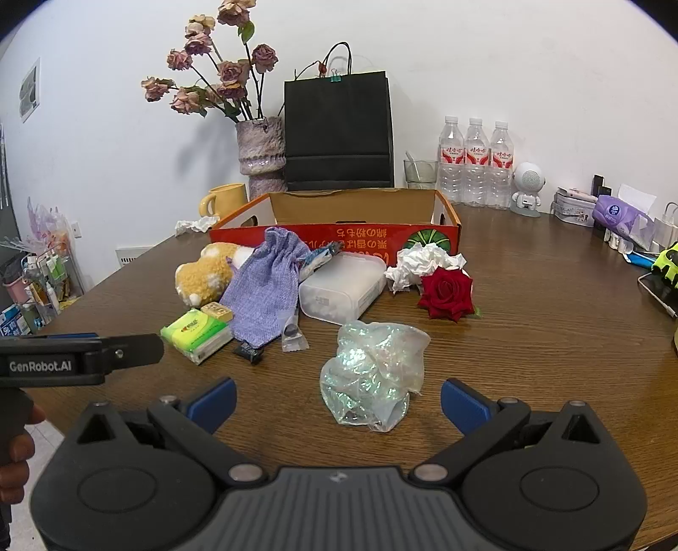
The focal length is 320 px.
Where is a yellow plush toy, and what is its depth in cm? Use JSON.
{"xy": [201, 282], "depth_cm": 33.1}
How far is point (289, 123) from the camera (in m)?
0.660
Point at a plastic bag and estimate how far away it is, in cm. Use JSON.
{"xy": [373, 374], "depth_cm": 19.4}
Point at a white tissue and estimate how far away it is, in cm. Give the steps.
Pixel: (420, 261)
Opposite edges: (385, 276), (446, 252)
Size in the image = sqrt((446 - 385)^2 + (276 - 252)^2) = 66 px
Actual size ≈ 7.3 cm
Depth = focal length * actual size / size in the image = 320 * 7.3 / 66 = 35.4 cm
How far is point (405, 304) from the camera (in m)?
0.341
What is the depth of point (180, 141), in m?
0.861
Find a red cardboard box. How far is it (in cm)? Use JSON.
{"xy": [351, 211], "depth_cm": 58.0}
